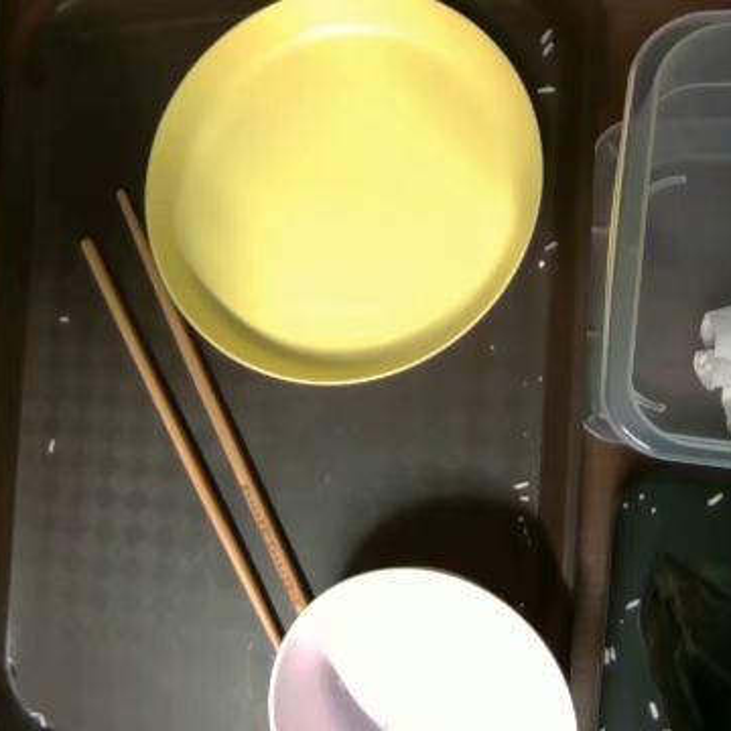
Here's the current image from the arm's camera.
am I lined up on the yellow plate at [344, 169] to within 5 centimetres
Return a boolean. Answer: true
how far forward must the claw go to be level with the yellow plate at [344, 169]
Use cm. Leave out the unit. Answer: 25.6
